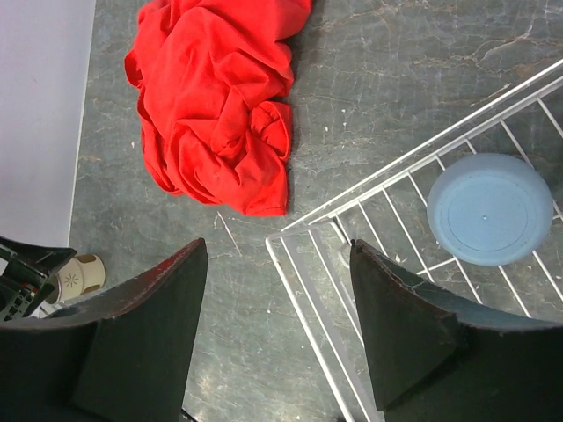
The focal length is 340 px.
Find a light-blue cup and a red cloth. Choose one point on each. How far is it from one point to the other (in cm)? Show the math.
Light-blue cup: at (489, 201), depth: about 17.7 cm
Red cloth: at (208, 61), depth: about 40.8 cm
Offset across the image: about 26.3 cm
Depth offset = 40.8 - 17.7 = 23.1 cm
Distance = sqrt(offset across the image^2 + depth offset^2) = sqrt(26.3^2 + 23.1^2) = 35.0 cm
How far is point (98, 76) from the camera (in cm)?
57.8
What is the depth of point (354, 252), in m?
0.143
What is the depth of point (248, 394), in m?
0.473
